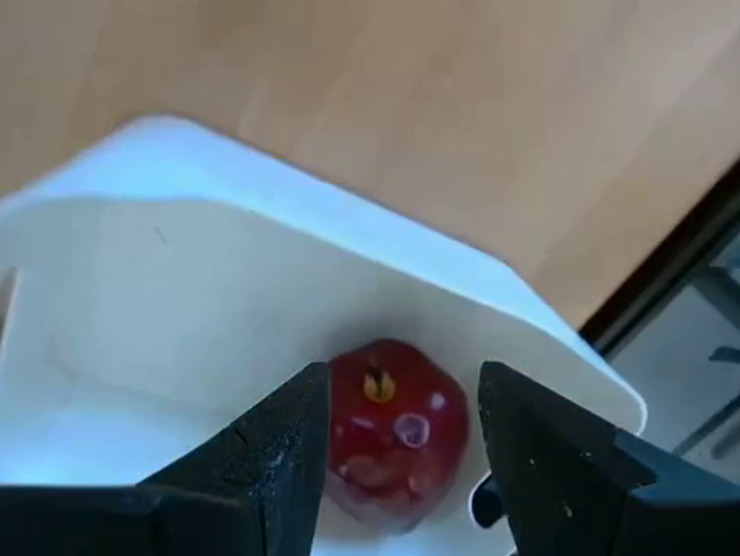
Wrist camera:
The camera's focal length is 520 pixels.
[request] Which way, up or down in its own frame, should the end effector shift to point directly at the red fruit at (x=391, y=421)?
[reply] down
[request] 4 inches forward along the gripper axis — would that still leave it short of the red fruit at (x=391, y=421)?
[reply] no
